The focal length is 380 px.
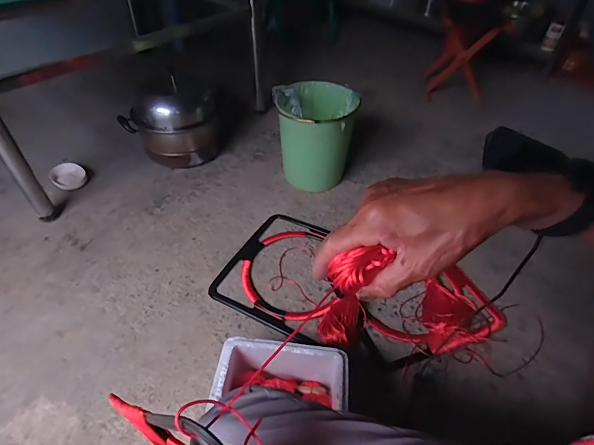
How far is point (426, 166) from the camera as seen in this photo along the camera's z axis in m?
1.24

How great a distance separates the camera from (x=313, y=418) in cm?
35.3

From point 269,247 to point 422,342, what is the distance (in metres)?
0.45

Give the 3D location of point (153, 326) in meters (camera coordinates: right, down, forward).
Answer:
(-0.326, 0.236, 0.867)

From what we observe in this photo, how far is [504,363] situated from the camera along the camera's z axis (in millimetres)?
828

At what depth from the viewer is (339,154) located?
1124 mm

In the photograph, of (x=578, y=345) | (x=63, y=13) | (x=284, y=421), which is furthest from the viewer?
(x=63, y=13)

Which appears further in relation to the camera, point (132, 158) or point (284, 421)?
point (132, 158)

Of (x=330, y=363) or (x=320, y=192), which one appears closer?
(x=330, y=363)

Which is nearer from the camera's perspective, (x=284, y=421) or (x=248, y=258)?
(x=284, y=421)

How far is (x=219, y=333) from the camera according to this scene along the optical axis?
0.85 m

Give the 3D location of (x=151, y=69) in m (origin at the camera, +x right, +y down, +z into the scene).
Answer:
(-0.490, -0.516, 1.291)

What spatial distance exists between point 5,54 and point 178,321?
1.54 metres

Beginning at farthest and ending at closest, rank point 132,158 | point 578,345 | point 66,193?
point 132,158 → point 66,193 → point 578,345

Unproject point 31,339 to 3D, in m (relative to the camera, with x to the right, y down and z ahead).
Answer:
(-0.581, 0.256, 0.838)

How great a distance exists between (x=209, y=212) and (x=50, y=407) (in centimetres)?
59.7

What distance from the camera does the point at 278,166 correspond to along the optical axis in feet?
4.24

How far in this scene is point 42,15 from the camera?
1.50 meters

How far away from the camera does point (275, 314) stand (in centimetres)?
89.5

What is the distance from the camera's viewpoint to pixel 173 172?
126.7 cm

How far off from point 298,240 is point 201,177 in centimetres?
43.7

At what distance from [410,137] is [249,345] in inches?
36.38

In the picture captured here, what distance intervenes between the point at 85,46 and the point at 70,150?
53.0 cm
